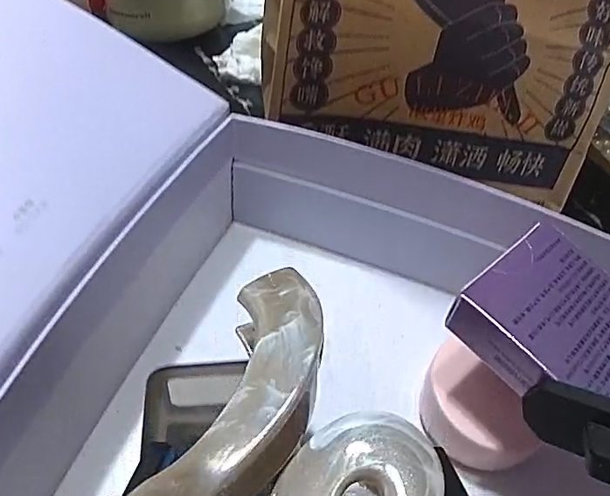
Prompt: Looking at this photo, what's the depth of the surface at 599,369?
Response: 4.9 inches.

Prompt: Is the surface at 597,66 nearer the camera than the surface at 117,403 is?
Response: No.

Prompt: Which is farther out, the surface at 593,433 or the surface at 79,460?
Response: The surface at 79,460.

